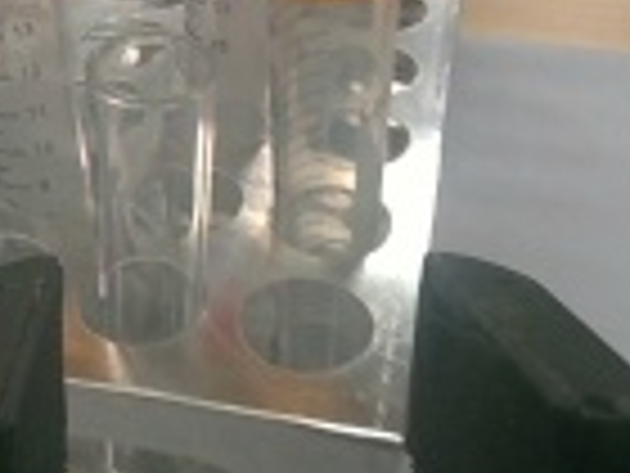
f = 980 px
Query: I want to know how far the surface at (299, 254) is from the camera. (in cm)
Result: 14.9 cm
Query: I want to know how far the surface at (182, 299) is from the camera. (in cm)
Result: 14.0 cm
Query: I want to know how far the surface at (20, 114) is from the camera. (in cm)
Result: 14.5 cm
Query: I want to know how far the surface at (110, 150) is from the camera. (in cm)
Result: 16.3 cm
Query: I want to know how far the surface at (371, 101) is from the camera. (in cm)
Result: 13.5 cm
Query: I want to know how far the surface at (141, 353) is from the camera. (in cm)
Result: 13.2 cm
